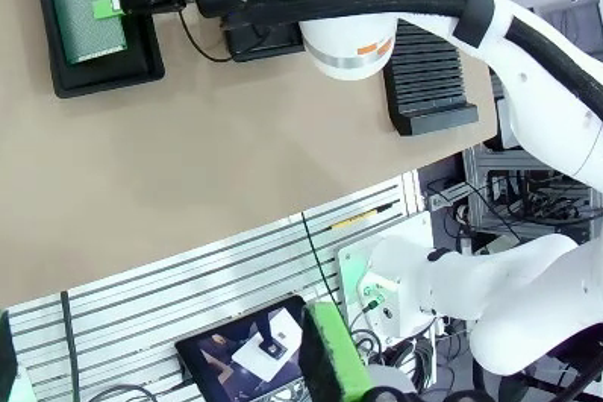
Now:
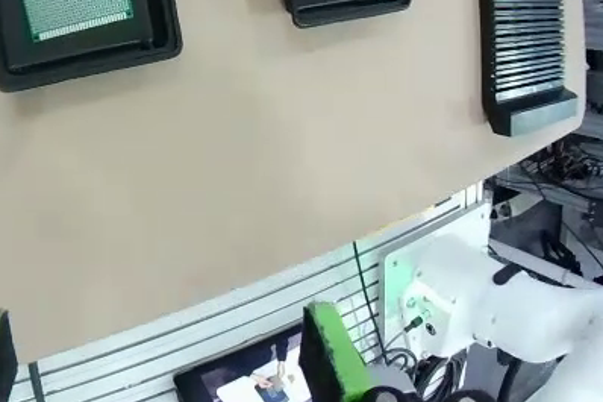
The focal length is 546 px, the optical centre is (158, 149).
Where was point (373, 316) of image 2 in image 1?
[337, 304]
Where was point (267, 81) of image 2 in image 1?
[222, 98]
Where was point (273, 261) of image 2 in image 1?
[237, 224]
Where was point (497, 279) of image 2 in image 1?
[431, 258]
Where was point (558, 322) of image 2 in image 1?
[482, 282]
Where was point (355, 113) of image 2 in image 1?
[287, 120]
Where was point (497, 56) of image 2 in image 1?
[397, 79]
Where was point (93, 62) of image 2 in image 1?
[112, 81]
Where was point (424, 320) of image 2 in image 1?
[380, 304]
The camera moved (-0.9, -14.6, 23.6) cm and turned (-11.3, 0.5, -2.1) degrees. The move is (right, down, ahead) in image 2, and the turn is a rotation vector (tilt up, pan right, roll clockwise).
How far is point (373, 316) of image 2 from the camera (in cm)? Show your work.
Same point in image 1: (337, 304)
Lens distortion: too large to triangulate
Depth ≈ 76.1 cm
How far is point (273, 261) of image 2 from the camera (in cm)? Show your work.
Same point in image 1: (237, 224)
Lens distortion: small
Without the rotation = (237, 224) rotated by (11.3, -0.5, 2.1) degrees = (231, 119)
Disparity in y = 119 − 261 = -142 px
Pixels from centre = 119 − 149 = -30 px
Depth = (focal length × move down − pixels from centre × move ahead) / disparity = (546 × (-14.6) − (-30) × 23.6) / (-142) = (-7971.6 − (-708)) / (-142) = -7263.6 / (-142) = 51.2 cm
